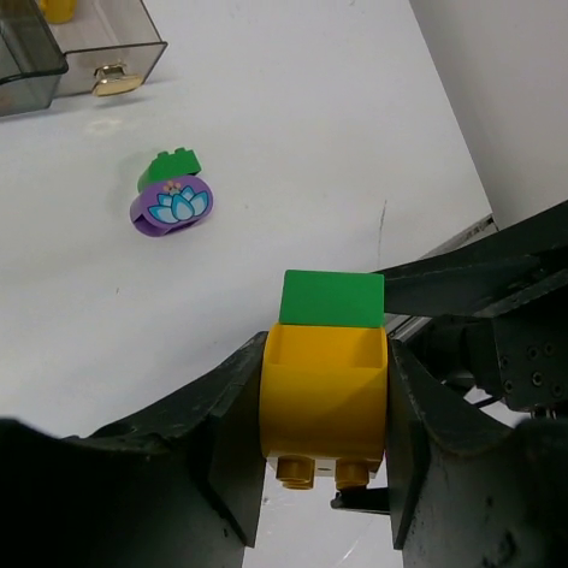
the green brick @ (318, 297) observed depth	145 millimetres.
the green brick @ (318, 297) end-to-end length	31 millimetres.
